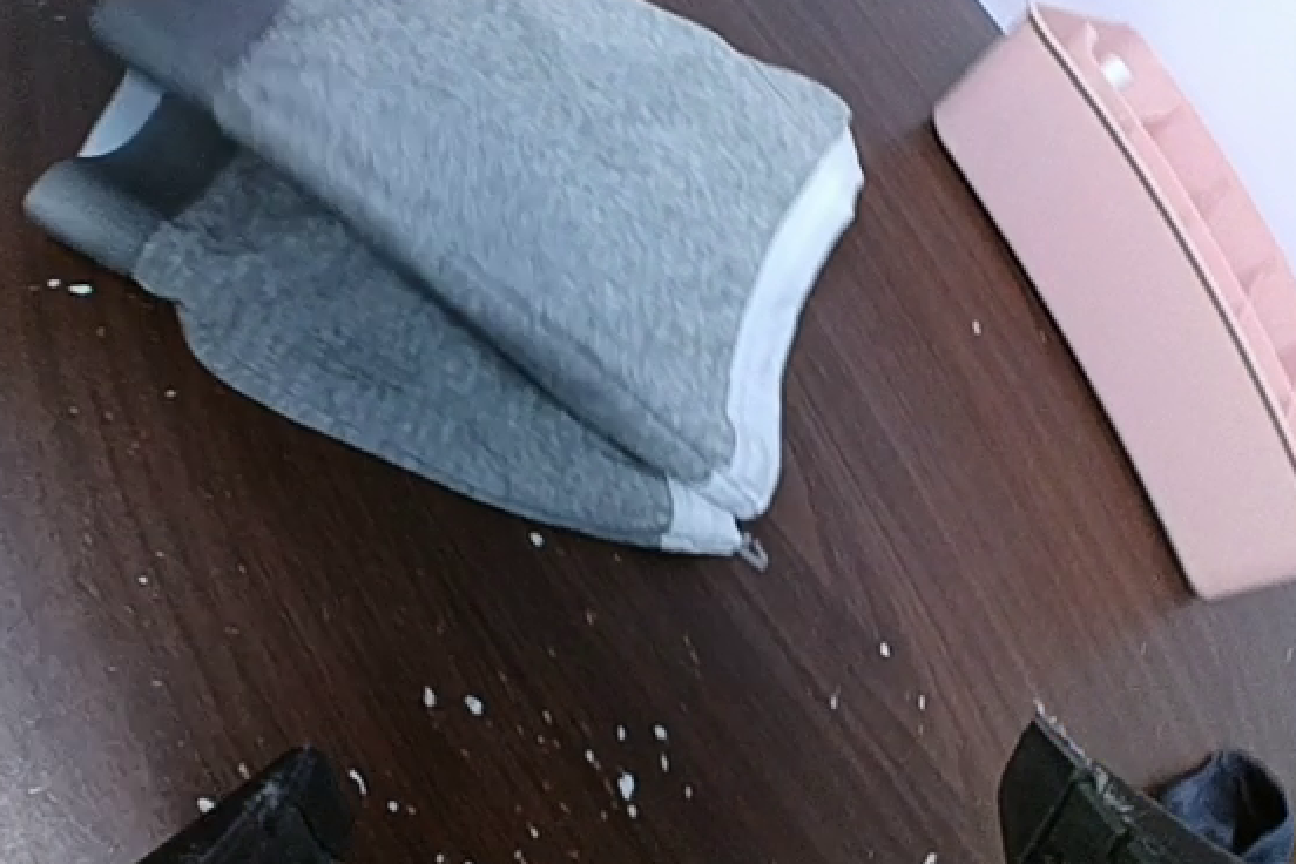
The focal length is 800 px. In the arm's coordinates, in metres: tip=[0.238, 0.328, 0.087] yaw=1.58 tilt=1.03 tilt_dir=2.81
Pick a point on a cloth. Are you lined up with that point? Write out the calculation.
Cloth: at (538, 165)
Going straight down, the gripper lands at: (504, 797)
Gap right in the image ≈ -0.008 m, after correcting for the viewing angle (in raw pixels, the point is right of the landing spot)
Gap up in the image ≈ 0.159 m
Image right, in the arm's axes = (cos(yaw), sin(yaw)) = (cos(1.58), sin(1.58)) = (-0.009, 1.000)
Image up, in the arm's axes = (-sin(yaw), cos(yaw)) = (-1.000, -0.009)
Move = gap right * image right + gap up * image up = -0.008 * (-0.009, 1.000) + 0.159 * (-1.000, -0.009) = (-0.159, -0.009) m
New position = tip + move = (0.238, 0.328) + (-0.159, -0.009) = (0.079, 0.319) m
Distance to move = sqrt((-0.159)^2 + (-0.009)^2) = 0.159 m
Lined up (within 0.02 m)? 0.159 >= 0.02, so no
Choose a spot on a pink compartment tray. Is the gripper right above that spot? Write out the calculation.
Pink compartment tray: at (1102, 177)
Going straight down, the gripper lands at: (504, 797)
Gap right in the image ≈ 0.218 m
Gap up in the image ≈ 0.224 m
Image right, in the arm's axes = (cos(yaw), sin(yaw)) = (cos(1.58), sin(1.58)) = (-0.009, 1.000)
Image up, in the arm's axes = (-sin(yaw), cos(yaw)) = (-1.000, -0.009)
Move = gap right * image right + gap up * image up = 0.218 * (-0.009, 1.000) + 0.224 * (-1.000, -0.009) = (-0.226, 0.216) m
New position = tip + move = (0.238, 0.328) + (-0.226, 0.216) = (0.012, 0.544) m
Distance to move = sqrt((-0.226)^2 + 0.216^2) = 0.313 m
Lined up (within 0.02 m)? 0.313 >= 0.02, so no
